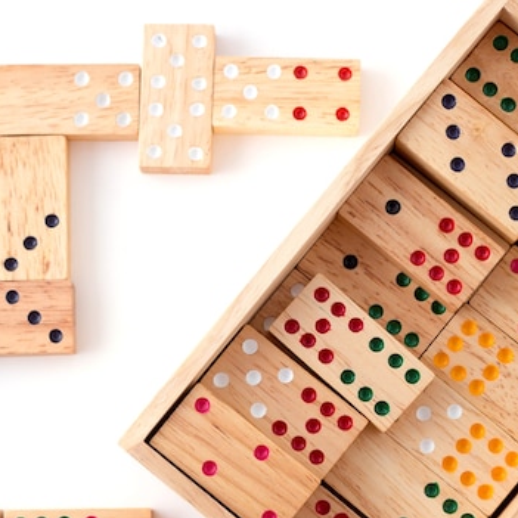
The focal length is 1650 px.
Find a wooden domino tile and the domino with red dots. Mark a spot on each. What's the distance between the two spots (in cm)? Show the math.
Wooden domino tile: pixel (424, 232), depth ≈ 51.0 cm
Domino with red dots: pixel (284, 400), depth ≈ 51.2 cm
Difference in the image plane ≈ 6.8 cm
Depth difference = 51.2 - 51.0 = 0.2 cm
Distance = √(difference in the image plane² + depth difference²) = √(6.8² + 0.2²) = 6.8 cm
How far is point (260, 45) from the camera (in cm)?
56.7
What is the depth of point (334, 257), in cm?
52.1
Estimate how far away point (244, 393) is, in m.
0.512
